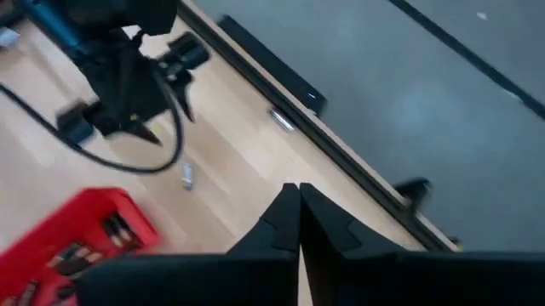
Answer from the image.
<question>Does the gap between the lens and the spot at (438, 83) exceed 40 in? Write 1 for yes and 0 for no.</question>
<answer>1</answer>
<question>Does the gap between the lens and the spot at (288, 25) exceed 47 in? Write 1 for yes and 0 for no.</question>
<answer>1</answer>
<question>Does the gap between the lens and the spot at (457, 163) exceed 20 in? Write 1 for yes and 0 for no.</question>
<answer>1</answer>
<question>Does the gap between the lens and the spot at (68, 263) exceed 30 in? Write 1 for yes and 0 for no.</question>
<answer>0</answer>
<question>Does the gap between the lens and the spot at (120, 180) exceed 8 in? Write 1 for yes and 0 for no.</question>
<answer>1</answer>
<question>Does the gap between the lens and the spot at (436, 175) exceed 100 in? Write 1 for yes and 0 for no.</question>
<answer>0</answer>
